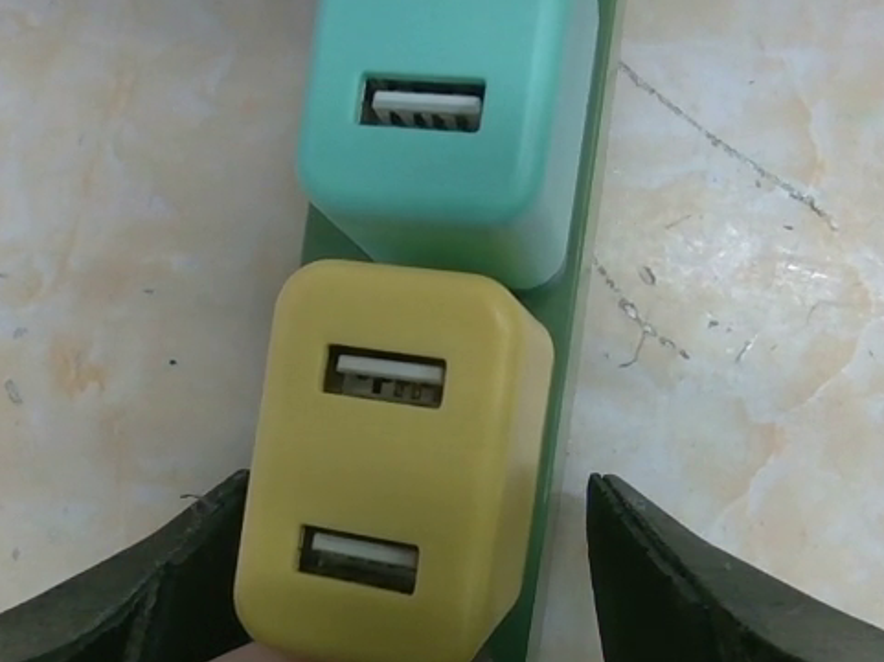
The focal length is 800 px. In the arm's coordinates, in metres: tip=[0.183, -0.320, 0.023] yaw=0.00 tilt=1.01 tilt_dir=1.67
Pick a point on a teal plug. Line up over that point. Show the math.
Teal plug: at (451, 72)
Where the gripper would land: (428, 496)
Error right in the image ≈ 0.013 m
Error up in the image ≈ 0.041 m
Image right, in the arm's axes = (cos(yaw), sin(yaw)) = (cos(0.00), sin(0.00)) = (1.000, 0.000)
Image up, in the arm's axes = (-sin(yaw), cos(yaw)) = (0.000, 1.000)
Move = error right × image right + error up × image up = 0.013 × (1.000, 0.000) + 0.041 × (0.000, 1.000) = (0.013, 0.041) m
Target = tip + move = (0.183, -0.320) + (0.013, 0.041) = (0.196, -0.279) m
Length of the move = √(0.013² + 0.041²) = 0.043 m
Already lined up (within 0.02 m)? 0.043 ≥ 0.02, so no
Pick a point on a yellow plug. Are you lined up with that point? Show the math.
Yellow plug: at (407, 376)
Where the gripper would land: (428, 496)
Error right in the image ≈ 0.008 m (measured in the arm's xy plane; from this camera angle, the point appears left of the landing spot)
Error up in the image ≈ 0.012 m
Image right, in the arm's axes = (cos(yaw), sin(yaw)) = (cos(0.00), sin(0.00)) = (1.000, 0.000)
Image up, in the arm's axes = (-sin(yaw), cos(yaw)) = (0.000, 1.000)
Move = error right × image right + error up × image up = 0.008 × (1.000, 0.000) + 0.012 × (0.000, 1.000) = (0.008, 0.012) m
Target = tip + move = (0.183, -0.320) + (0.008, 0.012) = (0.191, -0.308) m
Length of the move = √(0.008² + 0.012²) = 0.014 m
Lined up (within 0.02 m)? 0.014 < 0.02, so yes
